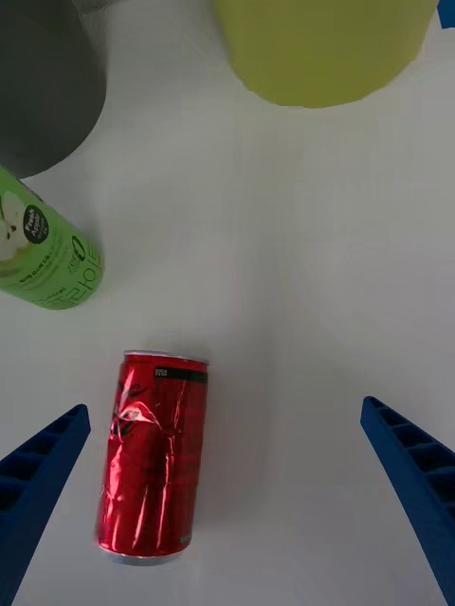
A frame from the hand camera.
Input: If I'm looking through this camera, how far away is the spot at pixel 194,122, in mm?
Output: 306 mm
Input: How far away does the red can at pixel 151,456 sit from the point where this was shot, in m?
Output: 0.189 m
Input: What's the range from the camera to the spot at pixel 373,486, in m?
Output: 0.211 m
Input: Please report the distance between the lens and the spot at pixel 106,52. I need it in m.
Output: 0.348 m
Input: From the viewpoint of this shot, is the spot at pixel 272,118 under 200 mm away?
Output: no
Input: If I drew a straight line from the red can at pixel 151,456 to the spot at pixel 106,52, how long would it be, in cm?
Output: 36.1 cm
